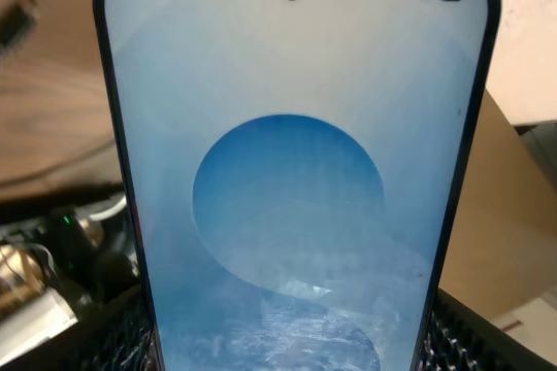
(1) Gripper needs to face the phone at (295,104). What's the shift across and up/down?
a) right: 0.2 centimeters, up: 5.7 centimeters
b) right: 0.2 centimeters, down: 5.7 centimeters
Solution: a)
